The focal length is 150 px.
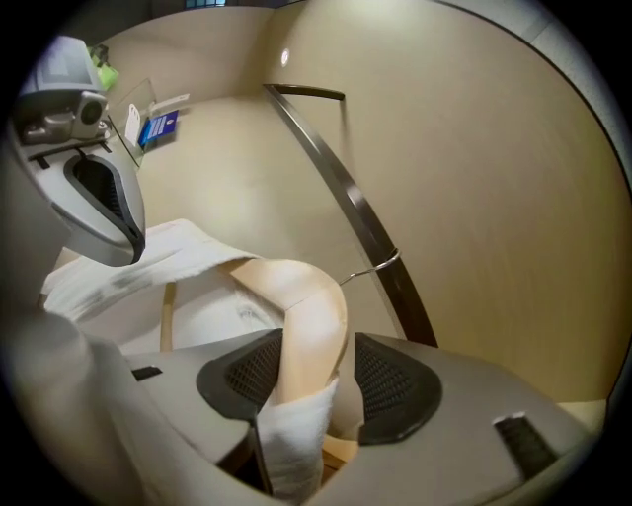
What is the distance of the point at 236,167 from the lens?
424 millimetres

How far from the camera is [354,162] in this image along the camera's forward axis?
0.349 m

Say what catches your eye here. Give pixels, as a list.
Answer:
- wooden shoulder [307, 307]

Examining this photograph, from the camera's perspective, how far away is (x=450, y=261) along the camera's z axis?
226 mm

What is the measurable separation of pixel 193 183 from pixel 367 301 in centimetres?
63.7

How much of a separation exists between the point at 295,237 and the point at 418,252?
30.0cm

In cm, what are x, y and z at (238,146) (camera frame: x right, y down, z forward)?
(-30.1, -41.2, 45.7)

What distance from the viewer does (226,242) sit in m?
0.343

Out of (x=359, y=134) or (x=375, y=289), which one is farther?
(x=375, y=289)

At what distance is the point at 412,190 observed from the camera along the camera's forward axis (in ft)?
0.823

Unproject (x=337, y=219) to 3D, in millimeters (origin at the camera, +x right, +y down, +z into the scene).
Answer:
(60, -109, 453)

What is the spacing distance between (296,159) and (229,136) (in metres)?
0.309

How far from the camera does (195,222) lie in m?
0.332

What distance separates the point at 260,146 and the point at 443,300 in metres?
0.748

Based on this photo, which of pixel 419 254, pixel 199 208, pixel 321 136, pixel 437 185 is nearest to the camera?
pixel 437 185

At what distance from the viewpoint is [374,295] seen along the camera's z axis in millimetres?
400

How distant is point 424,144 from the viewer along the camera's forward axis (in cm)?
19.3

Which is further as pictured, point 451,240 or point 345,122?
point 345,122
